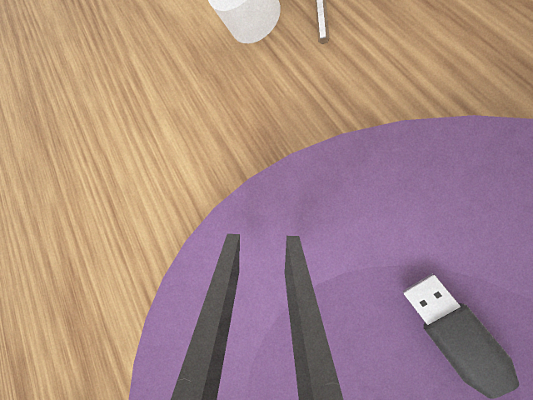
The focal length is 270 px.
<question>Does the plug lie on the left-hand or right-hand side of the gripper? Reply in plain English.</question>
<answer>Right for the plug.</answer>
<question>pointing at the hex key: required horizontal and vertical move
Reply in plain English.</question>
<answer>Just 2.7 cm right and 9.0 cm up.</answer>
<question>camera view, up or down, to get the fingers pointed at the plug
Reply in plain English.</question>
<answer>In the picture, down.</answer>
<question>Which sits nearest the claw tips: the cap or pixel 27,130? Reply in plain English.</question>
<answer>It's the cap that's closer.</answer>
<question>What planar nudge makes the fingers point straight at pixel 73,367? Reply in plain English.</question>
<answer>That's 11.6 cm left and 9.9 cm down.</answer>
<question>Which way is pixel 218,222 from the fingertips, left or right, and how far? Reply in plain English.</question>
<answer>Maybe 1.9 cm left.</answer>
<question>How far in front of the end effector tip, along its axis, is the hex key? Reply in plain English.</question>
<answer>Around 5.8 cm forward.</answer>
